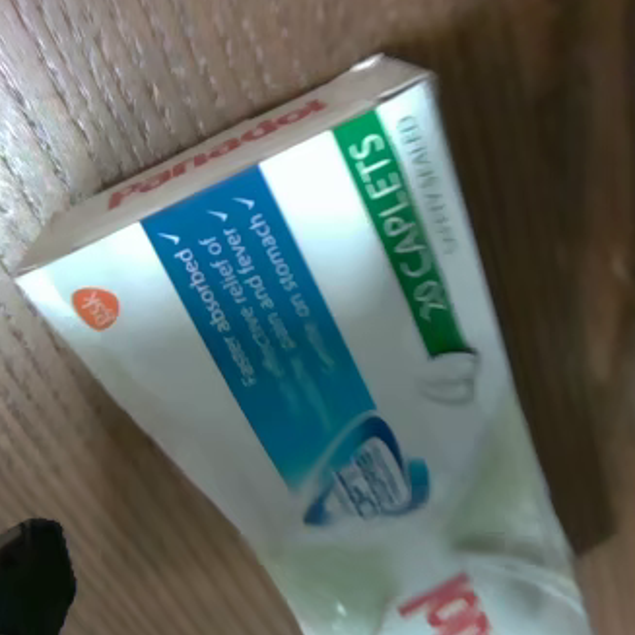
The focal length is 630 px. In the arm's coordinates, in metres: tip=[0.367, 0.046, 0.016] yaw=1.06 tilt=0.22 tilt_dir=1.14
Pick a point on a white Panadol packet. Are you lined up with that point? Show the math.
White Panadol packet: pixel (257, 286)
Where the gripper would land: (348, 548)
Offset right in the picture ≈ -0.011 m
Offset up in the picture ≈ 0.044 m
Picture right, in the arm's axes = (cos(yaw), sin(yaw)) = (cos(1.06), sin(1.06)) = (0.489, 0.872)
Picture up, in the arm's axes = (-sin(yaw), cos(yaw)) = (-0.872, 0.489)
Move = offset right × picture right + offset up × picture up = -0.011 × (0.489, 0.872) + 0.044 × (-0.872, 0.489) = (-0.044, 0.012) m
Target = tip + move = (0.367, 0.046) + (-0.044, 0.012) = (0.323, 0.058) m
Distance to move = √((-0.044)² + 0.012²) = 0.046 m
Lined up (within 0.02 m)? 0.046 ≥ 0.02, so no
